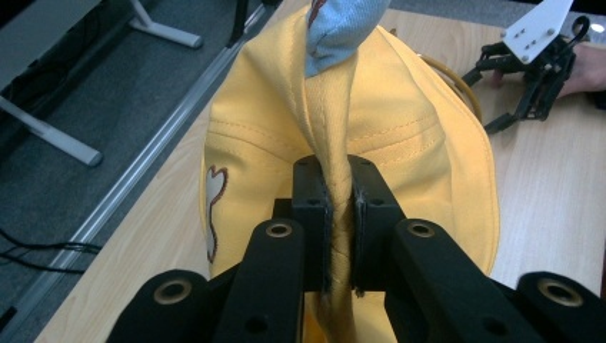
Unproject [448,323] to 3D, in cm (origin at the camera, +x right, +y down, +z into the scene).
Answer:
(2.3, 2.4, 4.9)

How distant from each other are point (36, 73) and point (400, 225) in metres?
2.25

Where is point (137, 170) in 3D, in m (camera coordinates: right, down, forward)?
(-0.686, -0.005, 1.284)

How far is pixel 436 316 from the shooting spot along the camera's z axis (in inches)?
2.08

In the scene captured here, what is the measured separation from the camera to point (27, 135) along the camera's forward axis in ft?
4.83

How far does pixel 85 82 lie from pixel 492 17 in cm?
199.5

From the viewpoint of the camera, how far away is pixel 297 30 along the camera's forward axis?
9.6cm

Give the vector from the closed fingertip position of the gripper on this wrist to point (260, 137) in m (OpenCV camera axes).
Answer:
(-0.028, -0.023, 0.025)

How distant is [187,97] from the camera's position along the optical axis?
142.9 cm

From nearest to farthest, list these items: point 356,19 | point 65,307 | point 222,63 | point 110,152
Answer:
point 356,19
point 65,307
point 110,152
point 222,63

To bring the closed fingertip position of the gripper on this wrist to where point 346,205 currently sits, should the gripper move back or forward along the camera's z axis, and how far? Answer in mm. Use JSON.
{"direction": "back", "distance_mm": 25}

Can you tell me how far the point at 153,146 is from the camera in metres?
1.33

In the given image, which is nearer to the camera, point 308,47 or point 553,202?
point 308,47

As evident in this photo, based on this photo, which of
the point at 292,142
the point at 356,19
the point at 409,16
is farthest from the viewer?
the point at 409,16

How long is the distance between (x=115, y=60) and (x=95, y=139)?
0.50 meters

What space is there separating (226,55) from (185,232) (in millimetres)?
1276

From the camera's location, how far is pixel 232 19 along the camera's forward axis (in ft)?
5.39

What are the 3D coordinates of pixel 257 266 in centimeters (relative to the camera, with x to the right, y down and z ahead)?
(-0.9, 1.9, 6.2)

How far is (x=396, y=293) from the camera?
0.243 feet

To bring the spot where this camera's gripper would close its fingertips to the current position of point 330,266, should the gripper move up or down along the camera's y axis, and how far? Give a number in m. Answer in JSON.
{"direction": "down", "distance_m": 0.019}

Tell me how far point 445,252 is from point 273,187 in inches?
3.38

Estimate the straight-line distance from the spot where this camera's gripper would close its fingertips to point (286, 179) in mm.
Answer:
31

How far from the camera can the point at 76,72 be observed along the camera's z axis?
1.63 metres

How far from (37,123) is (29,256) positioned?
23.87 inches

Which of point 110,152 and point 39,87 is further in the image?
point 39,87

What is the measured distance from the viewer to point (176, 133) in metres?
1.34

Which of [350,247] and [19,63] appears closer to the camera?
[350,247]
